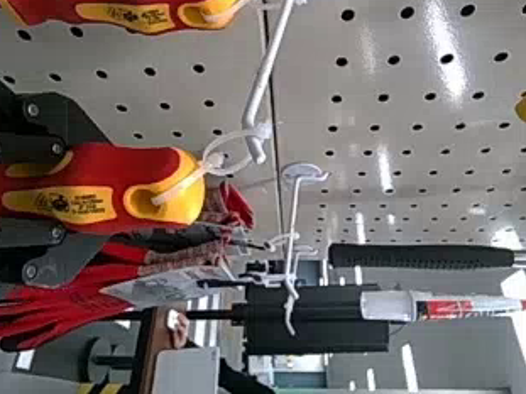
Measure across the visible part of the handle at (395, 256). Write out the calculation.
Real span ~ 13.2 cm
Opposite edges: (328, 256), (513, 258)
Apparent span = sqrt((513 - 328)**2 + (258 - 256)**2) = 185 px
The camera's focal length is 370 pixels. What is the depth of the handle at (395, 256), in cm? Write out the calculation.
Depth = focal length * real span / apparent span = 370 * 13.2 / 185 = 26.4 cm
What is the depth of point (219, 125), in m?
0.252
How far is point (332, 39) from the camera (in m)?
0.195
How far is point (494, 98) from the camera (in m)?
0.229
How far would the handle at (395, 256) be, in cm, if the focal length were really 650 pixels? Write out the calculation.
Depth = focal length * real span / apparent span = 650 * 13.2 / 185 = 46.4 cm
